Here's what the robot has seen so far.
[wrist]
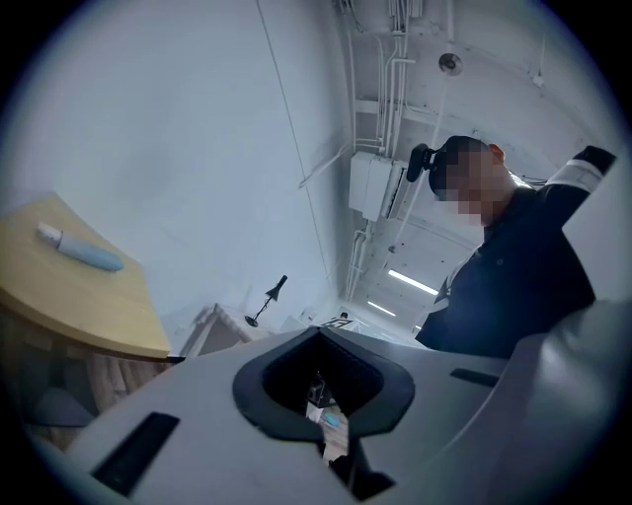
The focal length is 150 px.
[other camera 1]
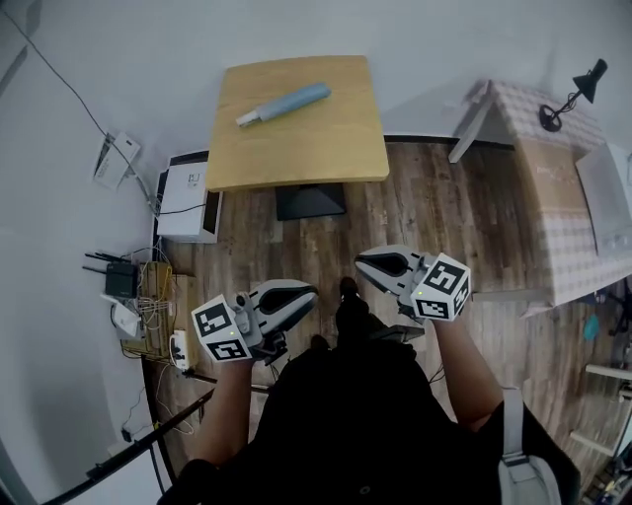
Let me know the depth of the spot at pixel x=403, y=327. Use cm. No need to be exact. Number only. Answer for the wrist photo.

555

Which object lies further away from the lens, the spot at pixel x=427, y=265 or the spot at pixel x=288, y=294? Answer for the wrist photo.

spot at pixel x=427, y=265

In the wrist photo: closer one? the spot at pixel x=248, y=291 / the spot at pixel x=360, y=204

spot at pixel x=248, y=291

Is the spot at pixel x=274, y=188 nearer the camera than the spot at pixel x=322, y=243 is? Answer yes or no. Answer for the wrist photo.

yes

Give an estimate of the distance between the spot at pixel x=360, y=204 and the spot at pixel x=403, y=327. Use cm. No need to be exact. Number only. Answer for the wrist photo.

600

